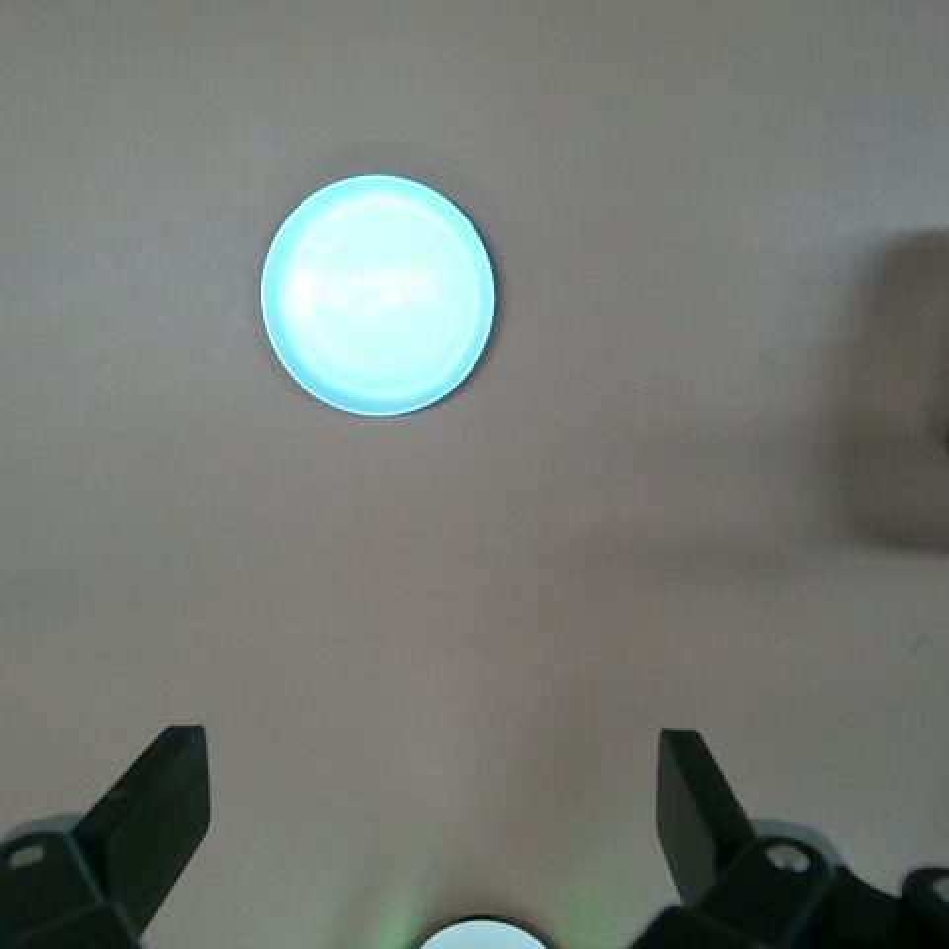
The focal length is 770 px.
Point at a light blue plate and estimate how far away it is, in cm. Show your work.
Position in the image: (376, 287)
Edge pixels: (377, 176), (377, 414)
Span in pixels = 414 - 176 = 238 px
Physical span: about 18.4 cm
Depth = focal length * physical span / span in pixels = 770 * 18.4 / 238 = 59.5 cm
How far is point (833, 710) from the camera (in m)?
0.670
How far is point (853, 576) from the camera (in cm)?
64.7
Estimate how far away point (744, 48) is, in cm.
57.4
